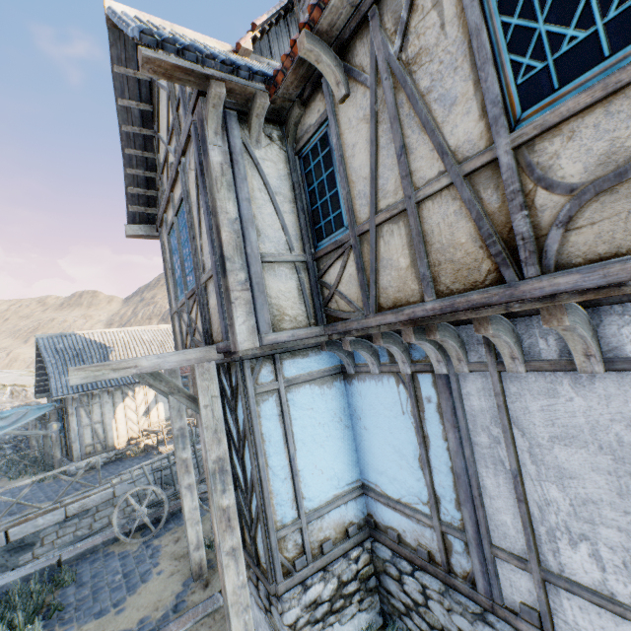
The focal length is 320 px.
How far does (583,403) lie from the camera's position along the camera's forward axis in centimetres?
239

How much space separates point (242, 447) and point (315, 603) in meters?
2.05

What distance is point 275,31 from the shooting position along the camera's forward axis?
7250 mm

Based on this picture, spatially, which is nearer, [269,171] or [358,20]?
[358,20]

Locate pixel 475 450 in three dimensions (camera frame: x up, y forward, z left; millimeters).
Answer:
(-1345, 3152, -1601)

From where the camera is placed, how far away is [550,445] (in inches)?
102

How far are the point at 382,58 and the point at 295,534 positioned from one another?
5.36 meters

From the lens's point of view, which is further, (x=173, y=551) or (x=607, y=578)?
(x=173, y=551)

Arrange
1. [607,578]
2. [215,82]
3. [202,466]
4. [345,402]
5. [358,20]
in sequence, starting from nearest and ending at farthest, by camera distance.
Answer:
1. [607,578]
2. [358,20]
3. [215,82]
4. [345,402]
5. [202,466]

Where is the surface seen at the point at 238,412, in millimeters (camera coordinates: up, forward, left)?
(-1335, 4336, 1064)

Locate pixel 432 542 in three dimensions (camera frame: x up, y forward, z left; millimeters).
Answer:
(-2690, 3734, -1383)

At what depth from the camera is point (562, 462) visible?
254cm

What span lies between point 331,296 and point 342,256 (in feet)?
1.67

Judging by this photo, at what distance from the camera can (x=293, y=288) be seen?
394 cm

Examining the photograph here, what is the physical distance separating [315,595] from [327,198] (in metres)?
4.84

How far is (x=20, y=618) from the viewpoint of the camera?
526 centimetres

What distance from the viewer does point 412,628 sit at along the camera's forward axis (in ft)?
12.6

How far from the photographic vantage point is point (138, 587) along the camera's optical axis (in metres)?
5.88

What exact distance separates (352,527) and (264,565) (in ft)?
4.15

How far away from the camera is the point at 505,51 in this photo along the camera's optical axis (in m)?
2.06

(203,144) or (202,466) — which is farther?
(202,466)

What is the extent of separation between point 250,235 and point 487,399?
3.04 m

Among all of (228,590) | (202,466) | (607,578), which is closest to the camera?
(607,578)
